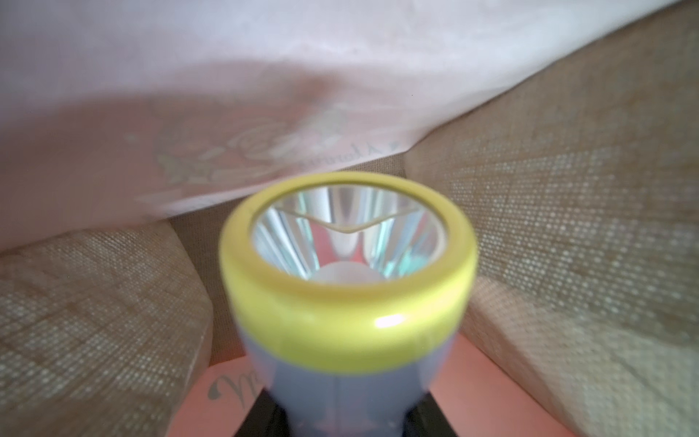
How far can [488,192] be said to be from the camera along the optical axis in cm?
10.0

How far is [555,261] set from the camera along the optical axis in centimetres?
7.6

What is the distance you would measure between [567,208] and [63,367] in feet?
0.494

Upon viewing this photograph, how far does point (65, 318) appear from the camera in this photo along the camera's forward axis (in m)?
0.077

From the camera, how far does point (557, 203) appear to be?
73 mm

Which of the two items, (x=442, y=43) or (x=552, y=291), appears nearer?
(x=442, y=43)

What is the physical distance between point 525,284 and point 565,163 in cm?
4.0

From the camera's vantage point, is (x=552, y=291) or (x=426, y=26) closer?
(x=426, y=26)

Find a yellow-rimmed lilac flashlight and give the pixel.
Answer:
[347,287]

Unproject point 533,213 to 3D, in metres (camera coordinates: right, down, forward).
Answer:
(0.063, -0.003, 0.081)

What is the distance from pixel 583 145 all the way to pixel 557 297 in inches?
1.73

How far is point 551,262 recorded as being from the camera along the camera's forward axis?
0.254ft

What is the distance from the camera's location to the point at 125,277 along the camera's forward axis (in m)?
0.109

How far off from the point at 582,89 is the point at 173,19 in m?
0.093

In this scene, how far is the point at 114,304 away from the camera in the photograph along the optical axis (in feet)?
0.318

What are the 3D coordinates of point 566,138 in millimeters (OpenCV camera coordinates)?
(64, -23, 70)

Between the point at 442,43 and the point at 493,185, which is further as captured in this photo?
the point at 493,185

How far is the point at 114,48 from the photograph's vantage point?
0.040 meters
